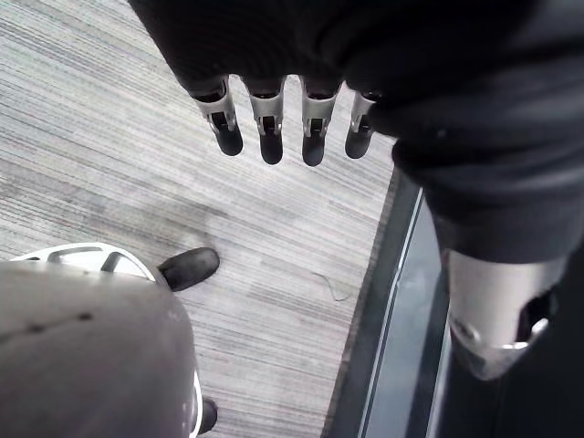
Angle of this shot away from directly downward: 19°
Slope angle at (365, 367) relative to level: 78°
